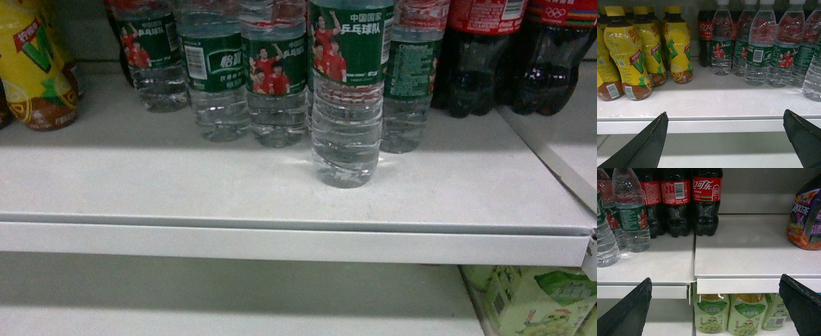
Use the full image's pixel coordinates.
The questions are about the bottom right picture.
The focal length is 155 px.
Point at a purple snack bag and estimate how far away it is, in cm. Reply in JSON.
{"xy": [805, 216], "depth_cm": 36.3}
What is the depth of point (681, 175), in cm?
37.6
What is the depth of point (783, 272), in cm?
31.5
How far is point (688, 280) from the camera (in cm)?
31.2
